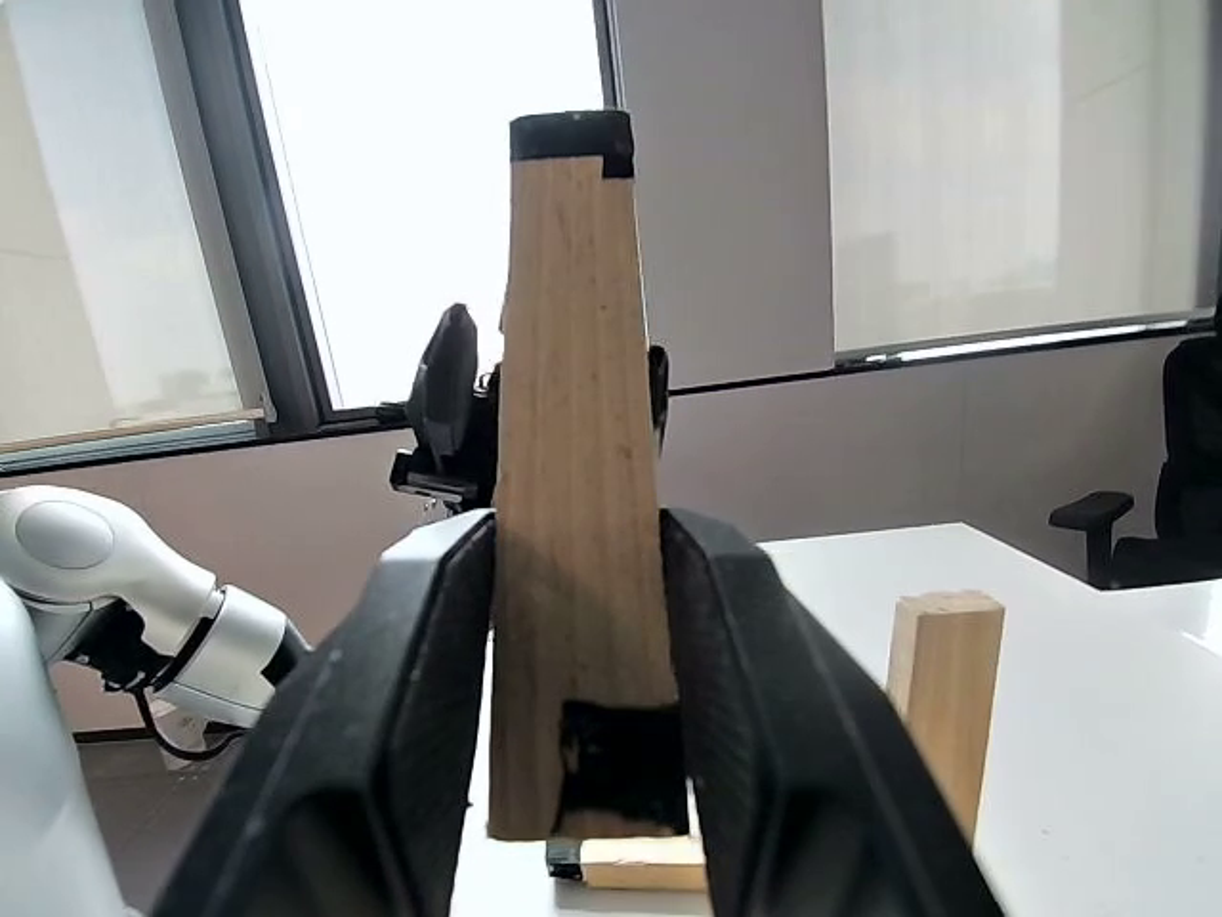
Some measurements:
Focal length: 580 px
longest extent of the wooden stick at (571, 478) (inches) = 5.6
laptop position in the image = Laptop not visible
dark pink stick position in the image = Not in view
